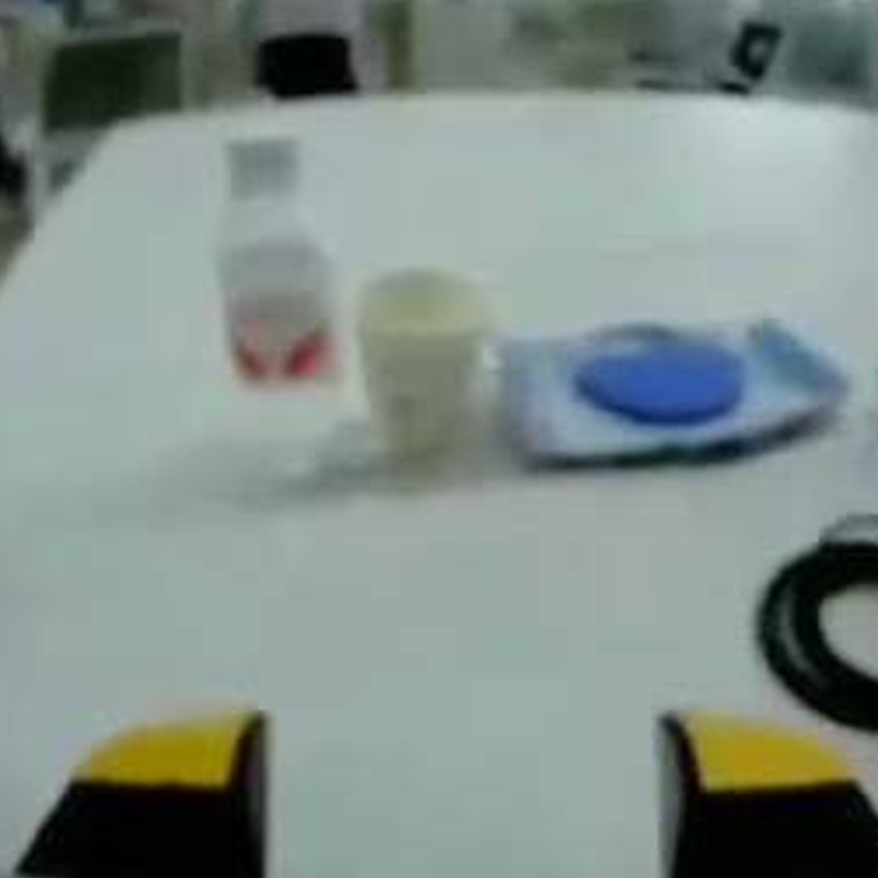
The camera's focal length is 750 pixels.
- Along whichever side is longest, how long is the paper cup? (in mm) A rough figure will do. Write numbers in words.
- Ninety-nine millimetres
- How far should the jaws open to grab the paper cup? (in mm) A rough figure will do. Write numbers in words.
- Fifty-eight millimetres
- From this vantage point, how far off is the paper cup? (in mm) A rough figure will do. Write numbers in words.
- Three hundred sixty millimetres
